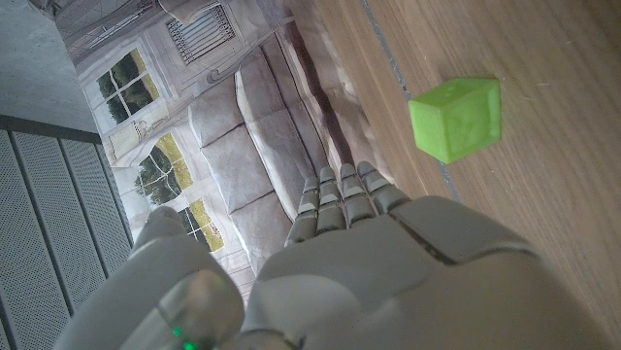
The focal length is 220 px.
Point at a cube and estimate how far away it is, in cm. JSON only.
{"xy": [456, 119], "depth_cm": 19.6}
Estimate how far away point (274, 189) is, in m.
0.58
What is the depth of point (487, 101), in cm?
19.3
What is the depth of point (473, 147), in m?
0.21
